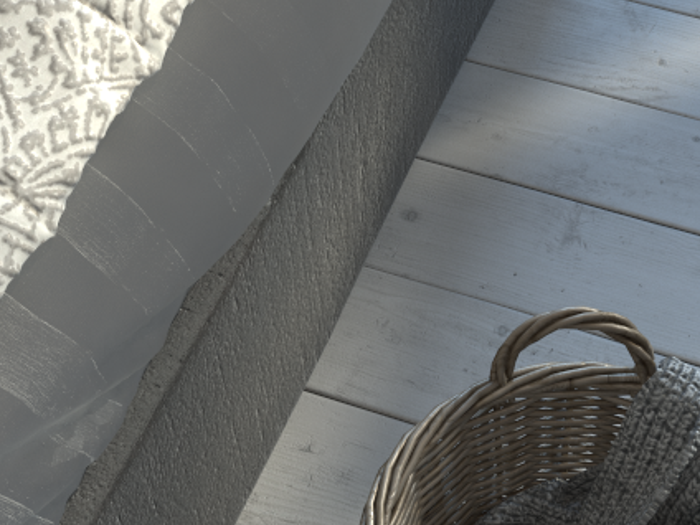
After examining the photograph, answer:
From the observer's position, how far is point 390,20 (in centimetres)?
132

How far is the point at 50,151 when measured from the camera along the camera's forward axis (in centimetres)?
86

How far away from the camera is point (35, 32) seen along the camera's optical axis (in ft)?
2.93

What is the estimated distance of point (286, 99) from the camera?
1.04 m

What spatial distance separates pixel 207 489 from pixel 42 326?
36 cm

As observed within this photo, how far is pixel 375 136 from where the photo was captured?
137 centimetres

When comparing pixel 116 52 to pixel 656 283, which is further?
pixel 656 283

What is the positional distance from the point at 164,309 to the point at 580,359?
0.55m

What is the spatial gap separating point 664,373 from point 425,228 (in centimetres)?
52

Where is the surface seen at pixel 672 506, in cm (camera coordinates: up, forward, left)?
(-18, 105, -23)

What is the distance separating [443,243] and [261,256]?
1.31 ft

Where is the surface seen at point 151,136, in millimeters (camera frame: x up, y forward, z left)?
(81, 943, 127)

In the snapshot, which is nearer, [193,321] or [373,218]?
[193,321]

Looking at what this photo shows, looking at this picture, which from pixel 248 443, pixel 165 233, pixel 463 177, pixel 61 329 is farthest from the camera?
pixel 463 177

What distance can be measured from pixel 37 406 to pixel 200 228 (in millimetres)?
176

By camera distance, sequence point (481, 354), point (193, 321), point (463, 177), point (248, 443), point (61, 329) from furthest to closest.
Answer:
point (463, 177), point (481, 354), point (248, 443), point (193, 321), point (61, 329)

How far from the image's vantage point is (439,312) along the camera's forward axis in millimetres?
1456

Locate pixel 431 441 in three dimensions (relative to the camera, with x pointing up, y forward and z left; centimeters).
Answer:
(-13, 104, -6)

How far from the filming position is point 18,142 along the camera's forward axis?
856 mm

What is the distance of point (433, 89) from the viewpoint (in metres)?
1.53

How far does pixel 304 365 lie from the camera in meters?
1.34

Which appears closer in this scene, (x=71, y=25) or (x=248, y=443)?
(x=71, y=25)

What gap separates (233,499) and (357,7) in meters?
0.43
